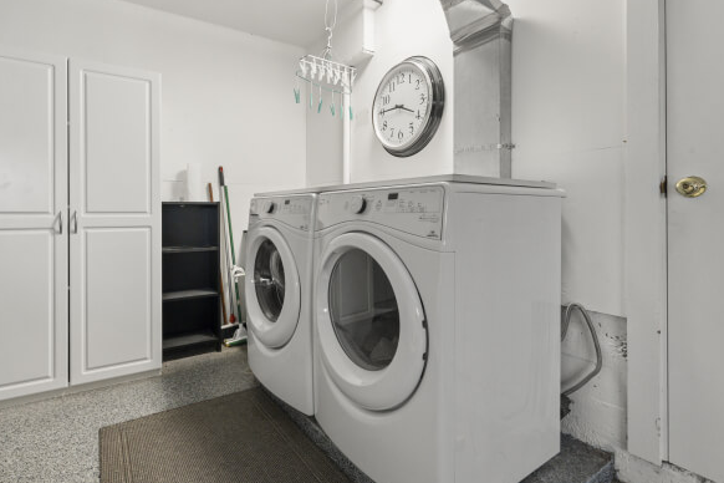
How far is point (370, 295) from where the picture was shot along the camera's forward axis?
1.37 meters

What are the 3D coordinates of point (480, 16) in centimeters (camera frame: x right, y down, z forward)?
(52, -101, 171)

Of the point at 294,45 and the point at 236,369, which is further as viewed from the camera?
the point at 294,45

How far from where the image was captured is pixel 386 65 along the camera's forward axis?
250 cm

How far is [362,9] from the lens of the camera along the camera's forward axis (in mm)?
2547

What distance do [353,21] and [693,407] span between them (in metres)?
2.72

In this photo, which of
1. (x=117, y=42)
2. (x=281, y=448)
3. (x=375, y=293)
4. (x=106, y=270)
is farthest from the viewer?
(x=117, y=42)

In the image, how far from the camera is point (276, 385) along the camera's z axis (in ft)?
5.73

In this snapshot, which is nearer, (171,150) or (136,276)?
(136,276)

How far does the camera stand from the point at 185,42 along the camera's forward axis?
277cm

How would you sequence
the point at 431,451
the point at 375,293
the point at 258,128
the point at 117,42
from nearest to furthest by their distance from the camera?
the point at 431,451, the point at 375,293, the point at 117,42, the point at 258,128

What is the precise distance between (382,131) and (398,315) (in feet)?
5.28

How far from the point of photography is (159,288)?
2225mm

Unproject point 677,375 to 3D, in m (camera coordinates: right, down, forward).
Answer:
(1.05, 0.44, 1.38)

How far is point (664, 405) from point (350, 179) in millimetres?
2069

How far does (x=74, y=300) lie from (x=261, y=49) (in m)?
2.40

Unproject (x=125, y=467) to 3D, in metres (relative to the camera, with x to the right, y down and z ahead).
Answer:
(-0.92, 0.87, 1.42)

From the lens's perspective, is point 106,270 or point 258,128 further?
point 258,128

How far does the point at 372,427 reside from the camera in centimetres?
123

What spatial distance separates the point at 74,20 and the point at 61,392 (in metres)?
2.34

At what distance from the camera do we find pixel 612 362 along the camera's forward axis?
152 cm

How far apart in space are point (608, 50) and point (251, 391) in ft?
7.37

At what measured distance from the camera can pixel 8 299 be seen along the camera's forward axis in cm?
180
